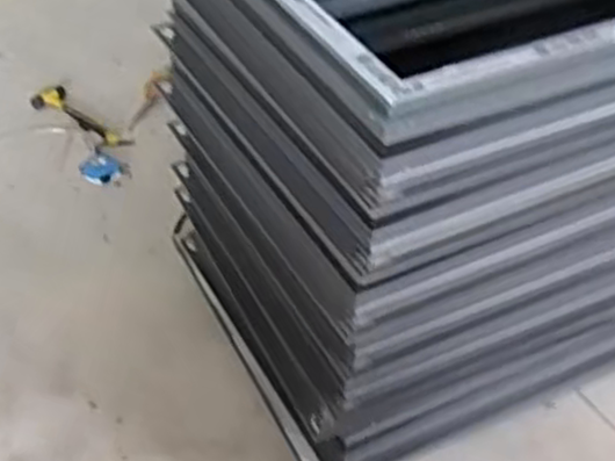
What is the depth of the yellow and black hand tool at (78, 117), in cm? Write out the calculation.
Edge pixels: (37, 91), (132, 143)
Real size across the line of sight ≈ 23.6 cm
Size in the image = √((132 − 37)² + (143 − 91)²) = 108 px
Focal length ≈ 850 px
Distance from the camera = focal length × real size / size in the image = 850 × 23.6 / 108 = 185.7 cm
